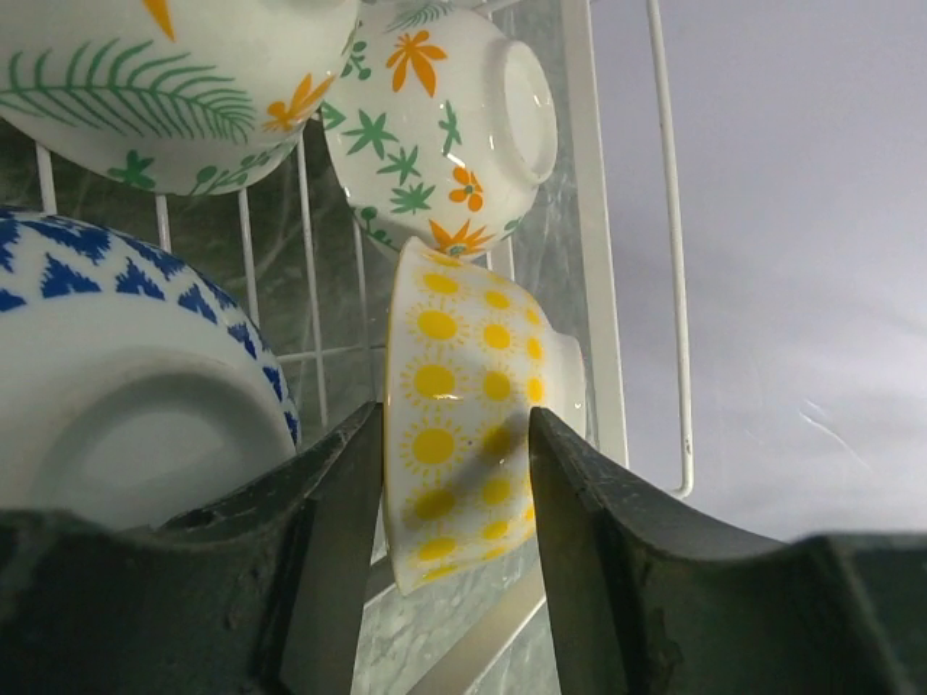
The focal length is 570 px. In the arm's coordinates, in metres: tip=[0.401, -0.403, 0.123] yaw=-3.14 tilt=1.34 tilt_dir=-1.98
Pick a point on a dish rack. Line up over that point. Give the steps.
Dish rack: pixel (297, 242)
Spot straight below the gripper: (466, 422)
Gap right in the picture ≈ 0.031 m, ignoring height (the point only appears left of the landing spot because of the viewpoint)
Gap up in the picture ≈ 0.087 m
Picture right, in the arm's axes = (cos(yaw), sin(yaw)) = (cos(-3.14), sin(-3.14)) = (-1.000, -0.002)
Picture up, in the arm's axes = (-sin(yaw), cos(yaw)) = (0.002, -1.000)
Move = gap right * picture right + gap up * picture up = 0.031 * (-1.000, -0.002) + 0.087 * (0.002, -1.000) = (-0.031, -0.087) m
New position = tip + move = (0.401, -0.403) + (-0.031, -0.087) = (0.370, -0.490) m
Distance to move = sqrt((-0.031)^2 + (-0.087)^2) = 0.092 m
Lined up to begin with (within 0.02 m)? 0.092 >= 0.02, so no
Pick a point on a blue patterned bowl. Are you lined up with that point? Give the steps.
Blue patterned bowl: pixel (147, 404)
Spot straight below the gripper: (466, 422)
Gap right in the picture ≈ -0.080 m
Gap up in the picture ≈ -0.005 m, ignoring height (the point only appears above the landing spot because of the viewpoint)
Picture right, in the arm's axes = (cos(yaw), sin(yaw)) = (cos(-3.14), sin(-3.14)) = (-1.000, -0.002)
Picture up, in the arm's axes = (-sin(yaw), cos(yaw)) = (0.002, -1.000)
Move = gap right * picture right + gap up * picture up = -0.080 * (-1.000, -0.002) + (-0.005) * (0.002, -1.000) = (0.080, 0.005) m
New position = tip + move = (0.401, -0.403) + (0.080, 0.005) = (0.481, -0.398) m
Distance to move = sqrt(0.080^2 + 0.005^2) = 0.080 m
Lined up (within 0.02 m)? 0.080 >= 0.02, so no
